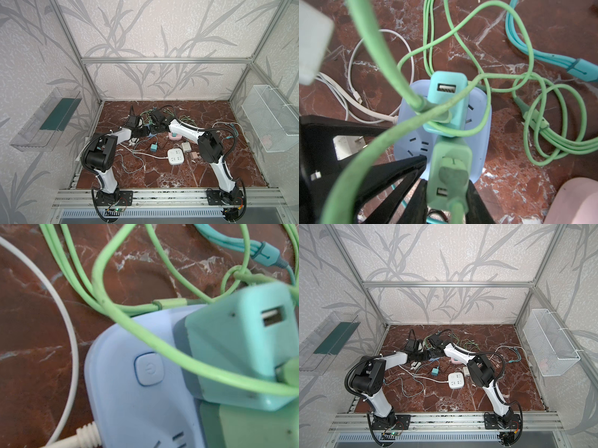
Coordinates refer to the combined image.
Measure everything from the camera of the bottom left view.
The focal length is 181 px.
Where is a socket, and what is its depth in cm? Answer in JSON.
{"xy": [139, 403], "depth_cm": 8.9}
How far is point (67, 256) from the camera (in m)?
0.106
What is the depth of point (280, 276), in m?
0.198
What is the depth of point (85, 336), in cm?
10.9
